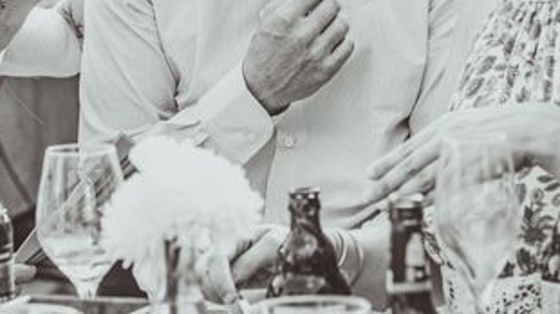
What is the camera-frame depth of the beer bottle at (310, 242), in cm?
203.3
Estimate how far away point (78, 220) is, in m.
2.07
